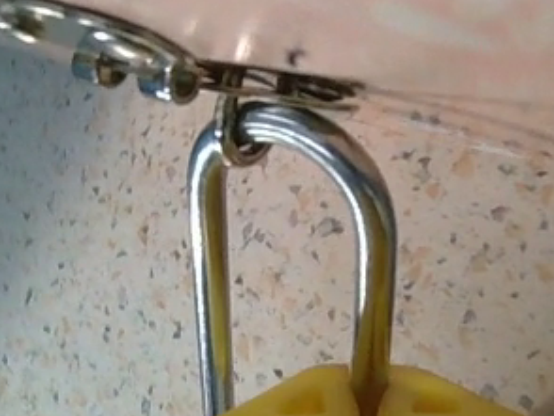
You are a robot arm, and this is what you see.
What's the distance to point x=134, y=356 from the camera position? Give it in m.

0.169 m.

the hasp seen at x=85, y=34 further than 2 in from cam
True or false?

True.

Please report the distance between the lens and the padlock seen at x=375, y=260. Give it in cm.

8.3 cm.

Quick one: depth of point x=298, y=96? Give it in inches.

3.5 in.

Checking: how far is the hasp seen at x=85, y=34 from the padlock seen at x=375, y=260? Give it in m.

0.042 m.

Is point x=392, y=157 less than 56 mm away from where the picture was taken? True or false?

False.

